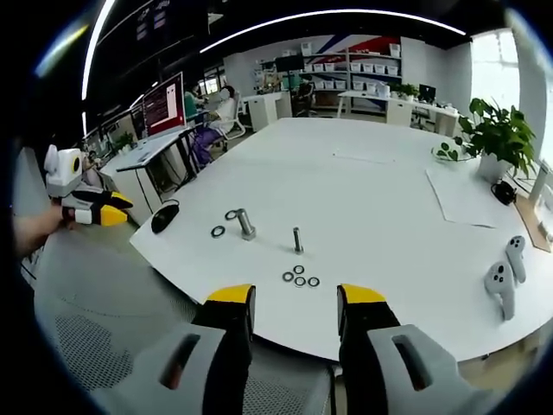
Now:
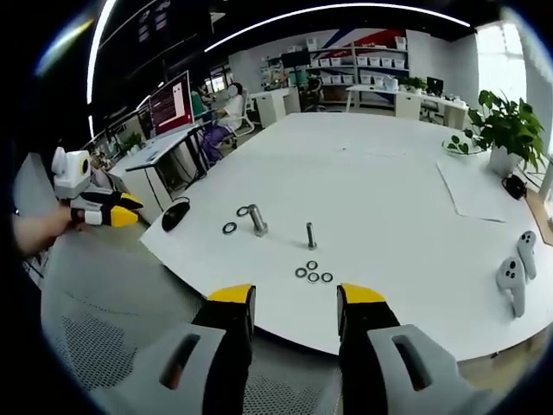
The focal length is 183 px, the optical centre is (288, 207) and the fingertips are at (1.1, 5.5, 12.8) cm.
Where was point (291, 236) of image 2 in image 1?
[279, 240]
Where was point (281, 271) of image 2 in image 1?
[268, 275]
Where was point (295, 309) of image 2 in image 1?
[283, 313]
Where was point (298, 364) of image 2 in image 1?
[288, 367]
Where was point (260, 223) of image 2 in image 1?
[248, 227]
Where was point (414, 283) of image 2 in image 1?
[403, 286]
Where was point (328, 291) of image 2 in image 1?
[316, 295]
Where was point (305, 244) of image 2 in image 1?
[292, 248]
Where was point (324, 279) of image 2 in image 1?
[311, 284]
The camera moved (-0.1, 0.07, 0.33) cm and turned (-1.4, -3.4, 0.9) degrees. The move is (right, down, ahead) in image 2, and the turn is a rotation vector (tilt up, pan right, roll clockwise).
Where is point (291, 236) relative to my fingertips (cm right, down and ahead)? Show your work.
Match in image 1: (279, 240)
Lens distortion: small
With the camera's turn undone = (279, 240) rotated by (1.4, 3.4, -0.9) degrees = (290, 235)
Disparity in x = 290 - 291 = -1 px, too small to triangulate
Depth ≈ 35.3 cm
Right of the camera = (x - centre x) × depth / focal length = (291 - 288) × 35.3 / 183 = 0.6 cm
Down from the camera = (y - centre y) × depth / focal length = (236 - 207) × 35.3 / 183 = 5.6 cm
From the fingertips = (right, down, depth) - fingertips = (0.6, 5.6, 35.3) - (1.1, 5.5, 12.8) = (-0.5, 0.1, 22.5) cm
Between the fingers? no
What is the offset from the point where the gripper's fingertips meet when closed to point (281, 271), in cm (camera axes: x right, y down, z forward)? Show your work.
Match in image 1: (268, 275)
Lens distortion: small
With the camera's turn undone = (268, 275) rotated by (1.4, 3.4, -0.9) degrees = (280, 270)
Disparity in x = 280 - 281 = -1 px, too small to triangulate
Depth ≈ 29.8 cm
Right of the camera ≈ -1.2 cm
Down from the camera ≈ 10.8 cm
From the fingertips = (right, down, depth) - fingertips = (-1.2, 10.8, 29.8) - (1.1, 5.5, 12.8) = (-2.3, 5.3, 17.0) cm
Between the fingers? no
